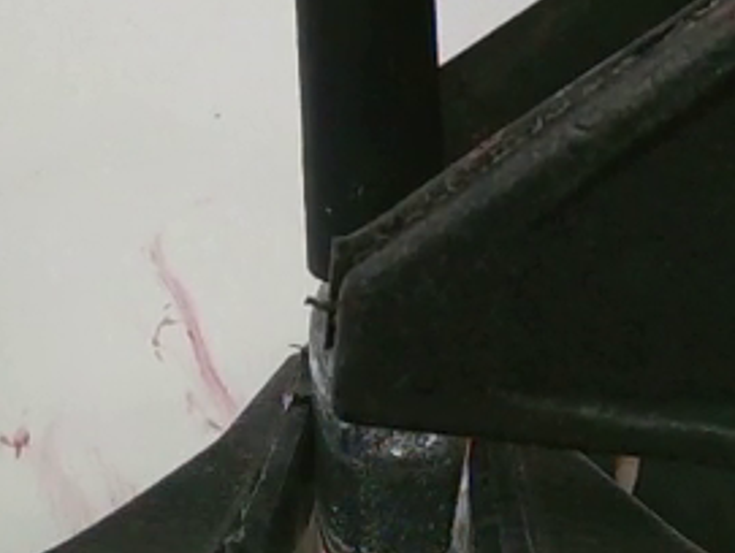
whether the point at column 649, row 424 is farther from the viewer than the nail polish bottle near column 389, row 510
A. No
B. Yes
A
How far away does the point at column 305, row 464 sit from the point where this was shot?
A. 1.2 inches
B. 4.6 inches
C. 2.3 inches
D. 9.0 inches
B
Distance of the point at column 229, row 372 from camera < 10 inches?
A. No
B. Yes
A
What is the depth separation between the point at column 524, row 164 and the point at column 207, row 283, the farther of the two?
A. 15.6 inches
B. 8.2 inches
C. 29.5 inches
A
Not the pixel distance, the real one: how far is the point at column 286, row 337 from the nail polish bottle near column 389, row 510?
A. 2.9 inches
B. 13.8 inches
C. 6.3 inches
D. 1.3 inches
B
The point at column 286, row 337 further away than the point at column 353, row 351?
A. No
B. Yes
B
